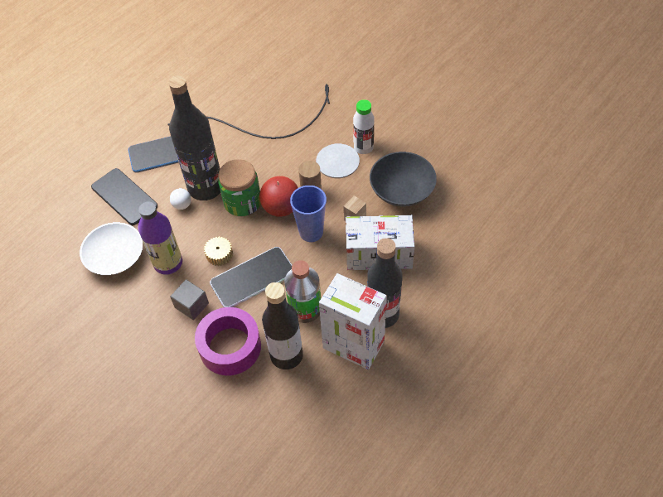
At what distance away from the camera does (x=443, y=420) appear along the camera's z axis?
53.15 inches

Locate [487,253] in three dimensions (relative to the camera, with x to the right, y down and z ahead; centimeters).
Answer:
(30.3, 1.0, 153.1)

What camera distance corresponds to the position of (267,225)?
5.195 ft

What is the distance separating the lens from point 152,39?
189.1cm

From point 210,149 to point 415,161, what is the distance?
0.419 m

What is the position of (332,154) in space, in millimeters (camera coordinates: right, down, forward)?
(3, -200, 1674)

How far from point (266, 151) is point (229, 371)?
0.520 metres

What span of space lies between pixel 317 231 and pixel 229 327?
0.828ft

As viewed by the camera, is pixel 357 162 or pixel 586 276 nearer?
pixel 586 276

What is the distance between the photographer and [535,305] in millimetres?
1466

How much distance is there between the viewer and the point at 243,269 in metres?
1.519

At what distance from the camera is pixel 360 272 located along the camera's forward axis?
1517mm

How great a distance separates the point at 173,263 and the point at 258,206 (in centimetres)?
21.0

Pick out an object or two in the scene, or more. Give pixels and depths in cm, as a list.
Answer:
- jar [239, 187]: 151.8 cm
- block [189, 299]: 144.2 cm

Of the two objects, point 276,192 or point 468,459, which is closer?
point 468,459

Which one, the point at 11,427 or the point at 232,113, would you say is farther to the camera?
the point at 232,113

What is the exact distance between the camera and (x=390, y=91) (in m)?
1.774

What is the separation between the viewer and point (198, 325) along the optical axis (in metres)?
1.410
